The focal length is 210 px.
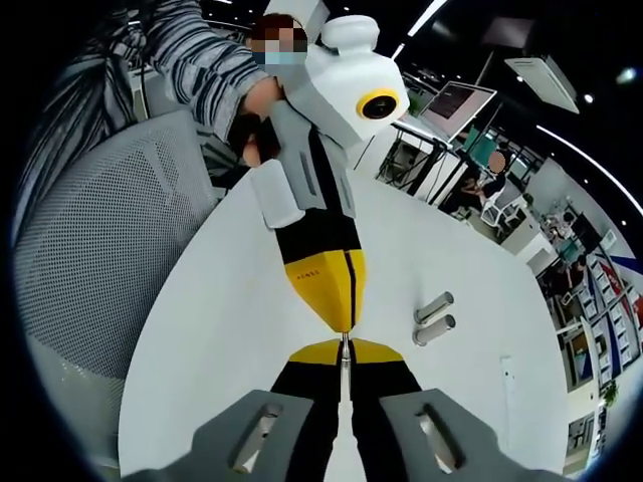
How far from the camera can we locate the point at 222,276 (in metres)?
0.225

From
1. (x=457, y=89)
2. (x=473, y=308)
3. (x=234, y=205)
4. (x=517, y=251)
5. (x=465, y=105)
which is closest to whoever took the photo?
(x=234, y=205)

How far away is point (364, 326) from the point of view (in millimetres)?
251

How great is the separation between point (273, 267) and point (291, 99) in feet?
0.677

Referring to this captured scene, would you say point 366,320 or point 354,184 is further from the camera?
point 354,184

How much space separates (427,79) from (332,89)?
557.7cm

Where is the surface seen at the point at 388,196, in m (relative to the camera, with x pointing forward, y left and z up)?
(0.504, -0.132, 0.123)

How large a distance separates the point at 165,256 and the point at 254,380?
187 mm

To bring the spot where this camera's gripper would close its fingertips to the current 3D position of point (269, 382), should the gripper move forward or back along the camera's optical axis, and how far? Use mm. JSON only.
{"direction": "forward", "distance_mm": 45}

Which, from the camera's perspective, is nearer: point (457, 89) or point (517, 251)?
point (457, 89)

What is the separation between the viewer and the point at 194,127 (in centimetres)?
22.3

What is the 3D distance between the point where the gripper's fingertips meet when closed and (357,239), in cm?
6.8

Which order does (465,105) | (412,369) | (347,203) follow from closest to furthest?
(347,203) → (412,369) → (465,105)

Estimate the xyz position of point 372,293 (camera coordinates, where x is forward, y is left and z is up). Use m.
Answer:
(0.290, -0.052, -0.067)

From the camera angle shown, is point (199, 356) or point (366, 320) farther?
point (366, 320)

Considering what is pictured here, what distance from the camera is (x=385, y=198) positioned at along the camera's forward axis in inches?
19.24

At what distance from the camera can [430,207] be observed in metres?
0.567

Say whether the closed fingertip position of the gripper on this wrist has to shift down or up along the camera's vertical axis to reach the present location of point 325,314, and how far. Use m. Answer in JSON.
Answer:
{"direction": "up", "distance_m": 0.028}

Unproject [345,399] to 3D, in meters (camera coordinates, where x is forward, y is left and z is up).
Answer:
(0.182, -0.011, -0.162)

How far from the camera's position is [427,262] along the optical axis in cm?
38.7

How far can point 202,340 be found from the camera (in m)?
0.169

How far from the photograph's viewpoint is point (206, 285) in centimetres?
20.9

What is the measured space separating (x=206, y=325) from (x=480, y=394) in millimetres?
410

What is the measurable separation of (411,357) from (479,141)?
180.9 cm

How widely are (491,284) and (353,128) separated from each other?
537mm

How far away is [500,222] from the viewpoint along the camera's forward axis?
9.051 ft

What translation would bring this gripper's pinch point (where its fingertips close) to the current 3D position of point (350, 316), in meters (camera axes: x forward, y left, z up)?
(-0.022, -0.004, 0.026)
